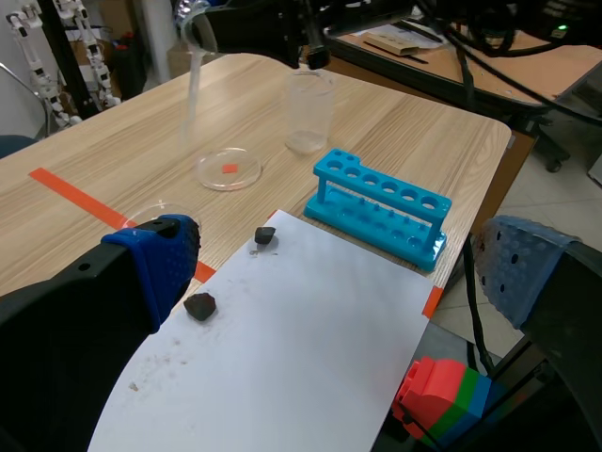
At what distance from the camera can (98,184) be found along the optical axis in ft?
1.551

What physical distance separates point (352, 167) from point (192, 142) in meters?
0.262

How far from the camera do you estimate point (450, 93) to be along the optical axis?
0.826 m

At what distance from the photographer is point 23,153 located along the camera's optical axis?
1.668 ft

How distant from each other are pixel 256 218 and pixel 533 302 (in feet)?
1.239

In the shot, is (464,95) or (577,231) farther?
(577,231)

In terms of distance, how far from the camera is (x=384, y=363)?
1.082ft

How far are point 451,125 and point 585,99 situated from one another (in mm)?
2044

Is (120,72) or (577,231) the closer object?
(577,231)

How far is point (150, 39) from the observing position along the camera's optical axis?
198.4 centimetres

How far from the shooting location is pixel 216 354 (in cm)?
32.7

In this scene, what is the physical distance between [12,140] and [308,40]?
1.224m

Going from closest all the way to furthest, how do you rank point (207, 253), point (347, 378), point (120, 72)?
point (347, 378) → point (207, 253) → point (120, 72)

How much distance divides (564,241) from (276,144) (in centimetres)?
50.8

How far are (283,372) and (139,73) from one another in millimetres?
2176

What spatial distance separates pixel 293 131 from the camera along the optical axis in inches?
21.06

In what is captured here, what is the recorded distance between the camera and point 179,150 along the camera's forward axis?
1.749ft

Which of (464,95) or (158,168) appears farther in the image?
(464,95)

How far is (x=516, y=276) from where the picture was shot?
3.68 inches

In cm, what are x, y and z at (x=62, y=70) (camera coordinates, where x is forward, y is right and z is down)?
(133.3, -88.0, -59.2)

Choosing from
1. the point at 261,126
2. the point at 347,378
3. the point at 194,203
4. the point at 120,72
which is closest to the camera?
the point at 347,378

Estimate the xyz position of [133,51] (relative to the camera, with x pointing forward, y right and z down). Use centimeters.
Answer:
(194.4, -90.8, -96.3)

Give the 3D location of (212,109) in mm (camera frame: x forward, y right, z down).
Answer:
(619, -154, -206)
